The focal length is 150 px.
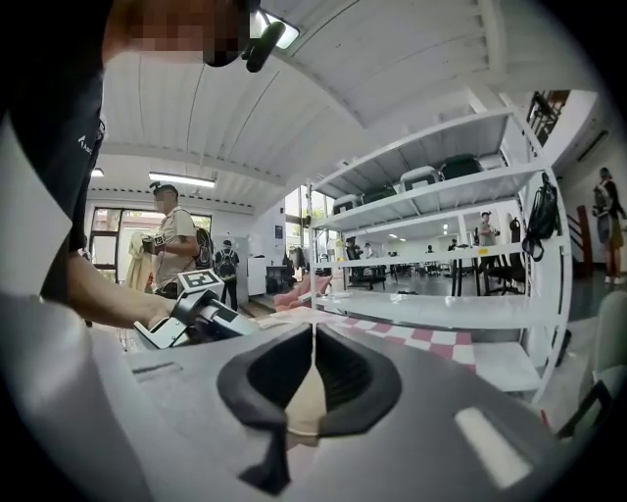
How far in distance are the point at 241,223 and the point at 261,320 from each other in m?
4.704

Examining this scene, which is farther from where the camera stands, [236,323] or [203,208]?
[203,208]

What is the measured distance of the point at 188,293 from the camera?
0.577ft

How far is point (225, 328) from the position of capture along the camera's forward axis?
0.542 feet

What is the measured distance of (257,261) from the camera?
479.6 cm

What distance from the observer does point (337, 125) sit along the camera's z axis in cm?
185.2

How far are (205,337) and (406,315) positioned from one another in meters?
1.134

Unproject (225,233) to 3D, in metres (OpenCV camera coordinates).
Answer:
(-2.796, -0.522, 4.234)

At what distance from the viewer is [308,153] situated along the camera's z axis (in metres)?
2.499

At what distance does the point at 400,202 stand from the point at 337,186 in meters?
0.849

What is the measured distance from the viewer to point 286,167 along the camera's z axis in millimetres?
2875

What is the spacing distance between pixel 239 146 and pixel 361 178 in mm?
2188

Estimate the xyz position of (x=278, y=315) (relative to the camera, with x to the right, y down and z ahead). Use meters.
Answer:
(-0.188, 0.343, 0.730)

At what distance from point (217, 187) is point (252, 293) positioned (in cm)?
337.4

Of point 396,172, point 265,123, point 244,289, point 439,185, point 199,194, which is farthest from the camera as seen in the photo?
point 244,289

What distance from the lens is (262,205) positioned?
175.04 inches

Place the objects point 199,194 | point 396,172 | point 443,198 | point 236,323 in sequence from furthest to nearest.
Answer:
point 199,194 → point 396,172 → point 443,198 → point 236,323

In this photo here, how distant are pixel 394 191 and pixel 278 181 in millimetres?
2779

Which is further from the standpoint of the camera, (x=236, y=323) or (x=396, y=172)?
(x=396, y=172)

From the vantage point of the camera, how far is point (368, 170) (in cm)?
134.1

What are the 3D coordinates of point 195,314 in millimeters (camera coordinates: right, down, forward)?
(-166, 89, 164)

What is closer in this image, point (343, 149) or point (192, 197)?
point (343, 149)

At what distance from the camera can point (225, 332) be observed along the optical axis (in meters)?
0.168
